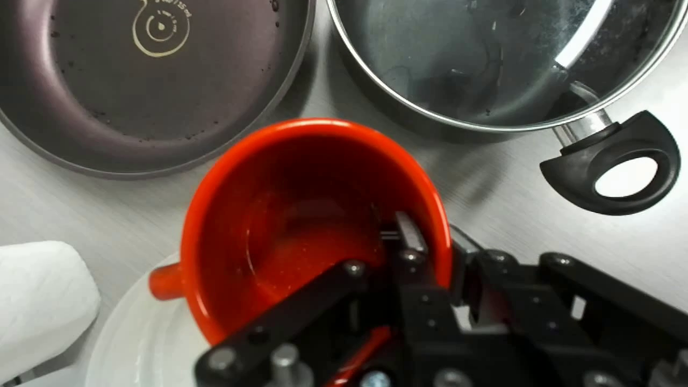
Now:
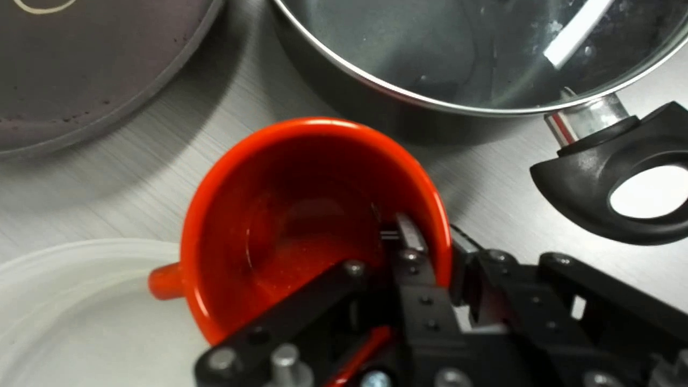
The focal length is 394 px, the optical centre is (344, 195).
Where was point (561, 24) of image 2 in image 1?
[570, 31]
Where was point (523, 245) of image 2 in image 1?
[540, 213]
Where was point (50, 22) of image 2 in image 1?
[167, 62]
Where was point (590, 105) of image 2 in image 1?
[584, 118]
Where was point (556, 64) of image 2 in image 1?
[566, 67]
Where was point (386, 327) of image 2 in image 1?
on the gripper
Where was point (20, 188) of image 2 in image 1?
[160, 191]
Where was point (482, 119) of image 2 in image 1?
[505, 134]
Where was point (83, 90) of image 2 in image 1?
[198, 114]
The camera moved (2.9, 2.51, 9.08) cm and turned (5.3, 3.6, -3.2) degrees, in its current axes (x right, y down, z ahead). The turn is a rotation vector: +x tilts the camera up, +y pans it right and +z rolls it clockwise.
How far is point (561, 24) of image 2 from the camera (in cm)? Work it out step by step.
Match in image 1: (570, 31)
Lens distortion: small
Corrected for the turn = (570, 31) rotated by (-5.3, -3.6, 3.2) degrees = (539, 88)
Shift in y = 88 - 24 = 64 px
Pixels from centre = 88 - 195 = -107 px
Depth = (focal length * move down - pixels from centre * move ahead) / shift = (394 * 2.51 - (-107) * 9.08) / 64 = (988.94 - (-971.56)) / 64 = 1960.5 / 64 = 30.6 cm
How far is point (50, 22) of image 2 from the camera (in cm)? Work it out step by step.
Match in image 1: (167, 62)
Lens distortion: small
Corrected for the turn = (167, 62) rotated by (-5.3, -3.6, 3.2) degrees = (149, 88)
Shift in x = 149 - 50 = 99 px
Pixels from centre = 149 - 344 = -195 px
Depth = (focal length * move right - pixels from centre * move ahead) / shift = (394 * 2.9 - (-195) * 9.08) / 99 = (1142.6 - (-1770.6)) / 99 = 2913.2 / 99 = 29.4 cm
